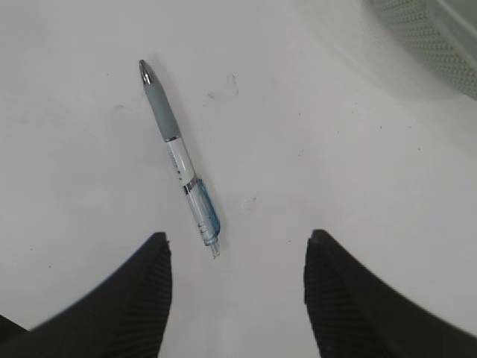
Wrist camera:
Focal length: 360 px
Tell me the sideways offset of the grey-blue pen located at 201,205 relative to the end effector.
Looks like 0.9 inches left.
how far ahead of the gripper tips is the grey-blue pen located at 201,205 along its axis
That'd be 5.1 inches.
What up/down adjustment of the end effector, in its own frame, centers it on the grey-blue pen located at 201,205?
Move the gripper 2.5 inches down.
